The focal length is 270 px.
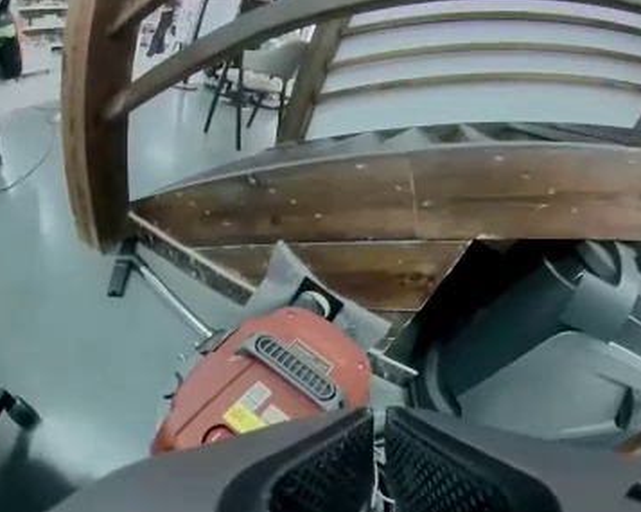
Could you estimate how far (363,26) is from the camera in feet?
4.832

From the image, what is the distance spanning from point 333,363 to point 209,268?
2.233 ft

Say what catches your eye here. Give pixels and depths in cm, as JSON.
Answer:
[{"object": "vacuum cleaner", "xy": [257, 376], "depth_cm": 30.9}, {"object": "wooden staircase", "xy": [492, 196], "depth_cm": 45.9}]

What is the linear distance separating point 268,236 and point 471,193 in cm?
51.0

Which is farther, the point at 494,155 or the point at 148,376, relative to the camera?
the point at 148,376

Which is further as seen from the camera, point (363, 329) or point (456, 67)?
point (456, 67)

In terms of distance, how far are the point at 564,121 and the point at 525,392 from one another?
172.6 centimetres

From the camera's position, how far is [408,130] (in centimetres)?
158.1

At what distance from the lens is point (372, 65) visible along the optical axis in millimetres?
1591

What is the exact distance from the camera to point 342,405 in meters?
0.275

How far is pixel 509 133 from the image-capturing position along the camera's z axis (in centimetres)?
109.8

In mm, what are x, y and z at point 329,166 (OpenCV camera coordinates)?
(16, -192, 575)

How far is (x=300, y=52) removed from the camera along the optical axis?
5.318ft

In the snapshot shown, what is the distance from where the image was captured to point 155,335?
752 millimetres

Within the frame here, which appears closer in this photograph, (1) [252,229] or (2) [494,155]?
(2) [494,155]

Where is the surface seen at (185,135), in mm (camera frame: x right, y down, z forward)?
(-988, -859, 1873)

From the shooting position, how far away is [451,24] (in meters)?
1.259

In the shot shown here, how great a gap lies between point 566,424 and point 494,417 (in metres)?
0.201
